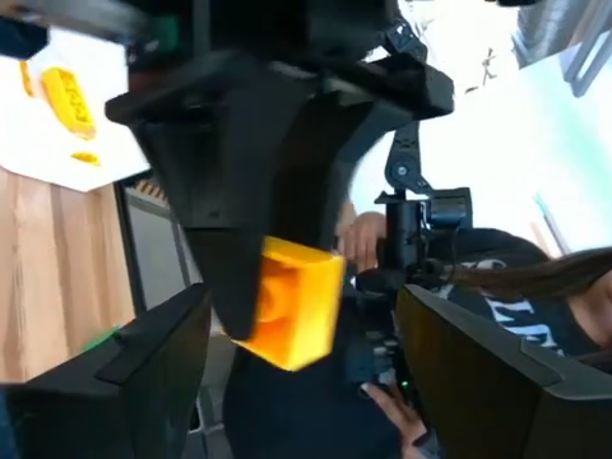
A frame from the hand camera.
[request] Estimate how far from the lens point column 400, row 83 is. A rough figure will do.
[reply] It's roughly 160 millimeters from the lens.
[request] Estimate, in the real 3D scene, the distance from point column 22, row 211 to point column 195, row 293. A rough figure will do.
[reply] It comes to 331 millimeters.
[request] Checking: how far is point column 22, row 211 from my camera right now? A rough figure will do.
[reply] I'd estimate 339 millimeters.
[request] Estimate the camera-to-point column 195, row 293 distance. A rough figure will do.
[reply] Estimated at 95 millimeters.
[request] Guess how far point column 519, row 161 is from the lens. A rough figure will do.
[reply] About 3101 millimeters from the camera.
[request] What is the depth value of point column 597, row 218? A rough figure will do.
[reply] About 2919 millimeters.
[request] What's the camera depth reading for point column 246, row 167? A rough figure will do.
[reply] It's 113 millimeters away.
